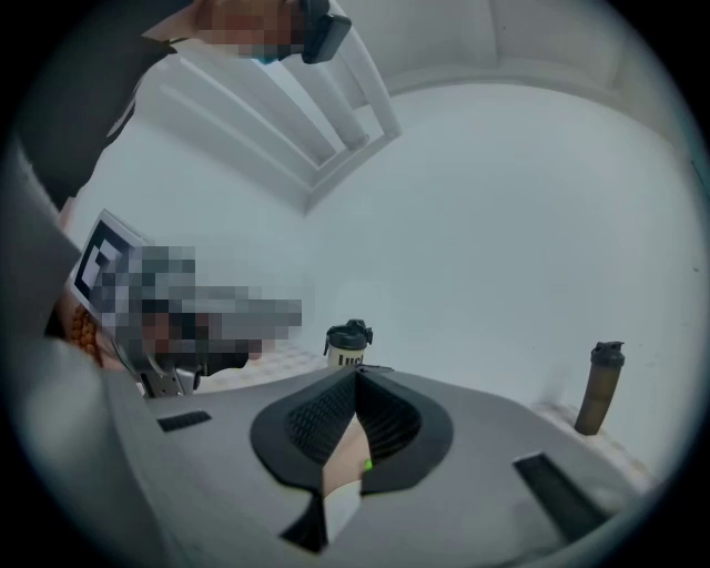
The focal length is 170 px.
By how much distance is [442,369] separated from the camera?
1.489 ft

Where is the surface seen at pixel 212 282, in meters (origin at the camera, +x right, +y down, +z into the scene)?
(-0.534, -0.003, 0.508)

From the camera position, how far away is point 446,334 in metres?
0.470

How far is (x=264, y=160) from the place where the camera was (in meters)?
0.651

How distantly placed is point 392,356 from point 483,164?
0.809 metres

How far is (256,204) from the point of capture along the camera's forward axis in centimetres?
65.2

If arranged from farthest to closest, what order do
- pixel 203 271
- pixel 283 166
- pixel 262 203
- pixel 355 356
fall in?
pixel 283 166
pixel 262 203
pixel 203 271
pixel 355 356

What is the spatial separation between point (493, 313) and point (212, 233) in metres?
0.995

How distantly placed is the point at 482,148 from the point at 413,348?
2.788 feet

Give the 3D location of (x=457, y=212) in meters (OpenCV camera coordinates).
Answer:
(0.354, -0.248, 0.512)

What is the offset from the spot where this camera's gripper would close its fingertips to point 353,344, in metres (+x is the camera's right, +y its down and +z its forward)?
(0.000, 0.074, 0.228)

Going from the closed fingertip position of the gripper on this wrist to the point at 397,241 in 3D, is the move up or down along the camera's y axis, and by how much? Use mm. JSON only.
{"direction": "up", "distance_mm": 208}

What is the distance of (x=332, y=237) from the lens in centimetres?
75.4

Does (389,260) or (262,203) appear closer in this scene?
(389,260)

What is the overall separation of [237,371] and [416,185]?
89.8 cm

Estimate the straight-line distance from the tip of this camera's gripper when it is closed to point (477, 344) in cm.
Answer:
50.1

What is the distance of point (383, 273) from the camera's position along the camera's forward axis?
0.607m

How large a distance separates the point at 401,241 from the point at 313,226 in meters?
0.474

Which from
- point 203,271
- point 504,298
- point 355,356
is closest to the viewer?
point 355,356

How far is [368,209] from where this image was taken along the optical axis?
0.688 m

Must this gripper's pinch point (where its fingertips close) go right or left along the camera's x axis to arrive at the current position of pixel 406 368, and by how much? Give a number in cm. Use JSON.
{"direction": "right", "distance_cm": 17.1}

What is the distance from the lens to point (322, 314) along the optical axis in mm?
707

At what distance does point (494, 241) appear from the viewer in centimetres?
44.3

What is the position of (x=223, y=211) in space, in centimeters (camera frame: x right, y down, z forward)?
(-52.7, -28.4, 53.1)

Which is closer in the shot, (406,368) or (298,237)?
(406,368)

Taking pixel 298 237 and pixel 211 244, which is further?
pixel 298 237

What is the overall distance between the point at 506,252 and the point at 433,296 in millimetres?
281
